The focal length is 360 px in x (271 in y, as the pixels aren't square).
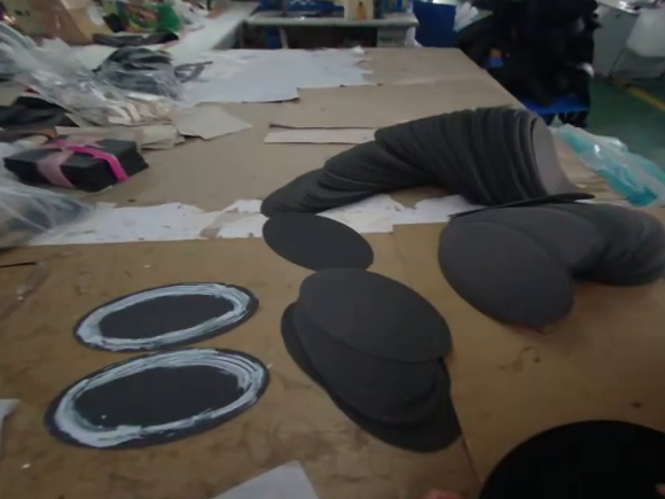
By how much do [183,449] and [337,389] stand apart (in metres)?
0.181

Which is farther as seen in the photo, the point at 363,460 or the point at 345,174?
the point at 345,174

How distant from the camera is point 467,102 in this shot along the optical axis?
117.2cm

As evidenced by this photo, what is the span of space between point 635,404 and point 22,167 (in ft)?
3.869

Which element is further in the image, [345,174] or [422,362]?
[345,174]

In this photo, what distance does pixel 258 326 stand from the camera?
518 mm

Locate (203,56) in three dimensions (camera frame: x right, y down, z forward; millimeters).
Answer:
(-501, -1028, 1610)

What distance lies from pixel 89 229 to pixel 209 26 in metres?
2.018

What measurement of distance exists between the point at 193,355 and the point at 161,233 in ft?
1.142

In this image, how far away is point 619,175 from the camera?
4.967 ft

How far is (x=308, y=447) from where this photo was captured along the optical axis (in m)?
0.377

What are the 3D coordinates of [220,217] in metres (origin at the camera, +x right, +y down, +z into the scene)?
(-0.211, -0.080, 0.746)

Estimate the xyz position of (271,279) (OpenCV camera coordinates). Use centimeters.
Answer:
(-9.4, 6.6, 59.2)

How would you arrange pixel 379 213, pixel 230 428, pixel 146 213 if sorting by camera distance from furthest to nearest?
pixel 146 213 > pixel 379 213 > pixel 230 428

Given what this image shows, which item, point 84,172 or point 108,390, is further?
point 84,172

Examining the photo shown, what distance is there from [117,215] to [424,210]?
1.958ft

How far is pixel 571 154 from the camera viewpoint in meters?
0.827

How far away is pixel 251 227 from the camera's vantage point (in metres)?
0.706

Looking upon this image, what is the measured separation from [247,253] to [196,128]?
2.157 feet

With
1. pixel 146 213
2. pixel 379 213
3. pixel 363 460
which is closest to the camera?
pixel 363 460

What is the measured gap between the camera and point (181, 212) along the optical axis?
769mm

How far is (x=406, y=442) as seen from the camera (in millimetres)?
363

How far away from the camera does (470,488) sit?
0.320m
